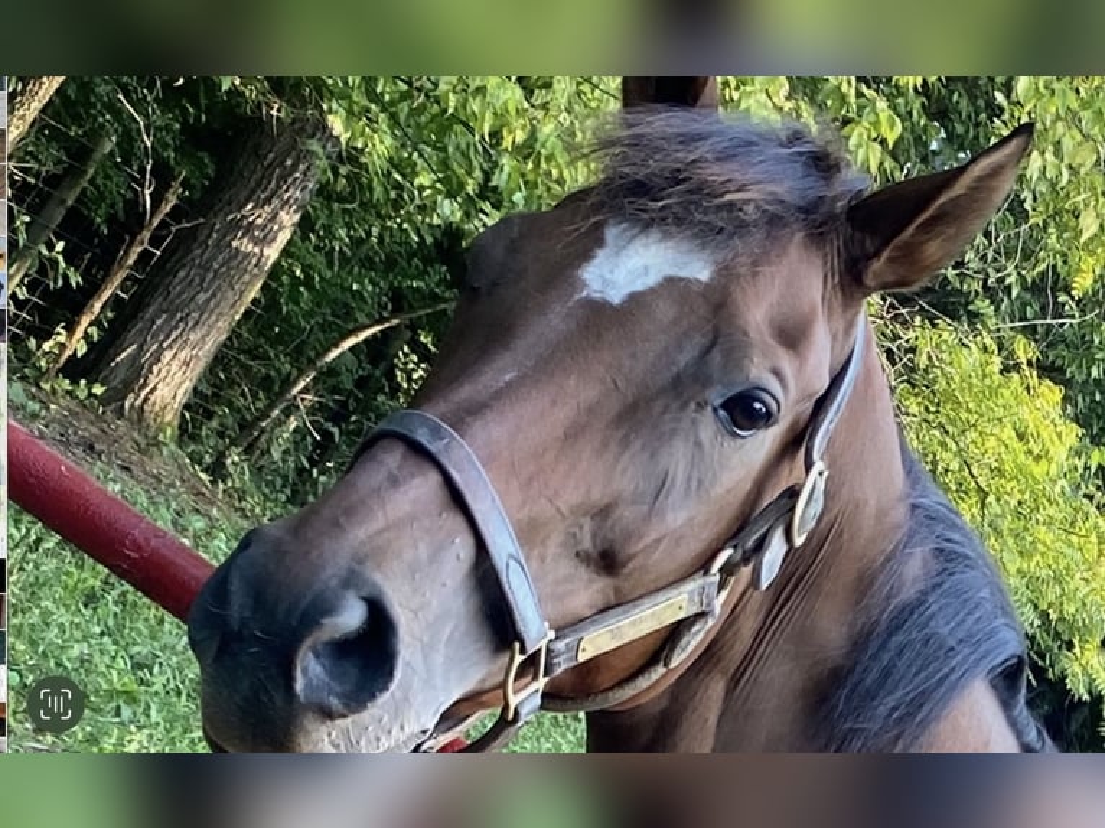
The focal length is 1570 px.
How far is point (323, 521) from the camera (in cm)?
104.6
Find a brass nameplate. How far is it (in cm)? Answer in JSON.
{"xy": [632, 628], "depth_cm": 115.6}
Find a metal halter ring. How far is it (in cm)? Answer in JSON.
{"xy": [533, 683], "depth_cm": 112.8}
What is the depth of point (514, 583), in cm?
109.5
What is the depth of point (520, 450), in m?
1.11
